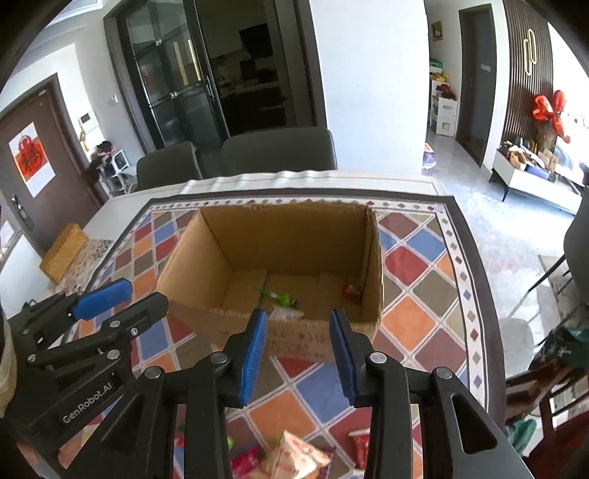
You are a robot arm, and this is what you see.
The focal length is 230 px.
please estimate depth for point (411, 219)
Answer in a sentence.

Seen from the camera, point (411, 219) lies at a depth of 43.2 cm.

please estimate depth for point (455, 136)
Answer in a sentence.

Seen from the camera, point (455, 136) lies at a depth of 240.6 cm.

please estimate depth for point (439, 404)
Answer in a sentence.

Seen from the camera, point (439, 404) lies at a depth of 5.3 cm.

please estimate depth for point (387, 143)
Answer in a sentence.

Seen from the camera, point (387, 143) lies at a depth of 115.4 cm.

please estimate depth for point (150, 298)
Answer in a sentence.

Seen from the camera, point (150, 298) lies at a depth of 12.2 cm.

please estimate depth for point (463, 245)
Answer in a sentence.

Seen from the camera, point (463, 245) lies at a depth of 36.3 cm.

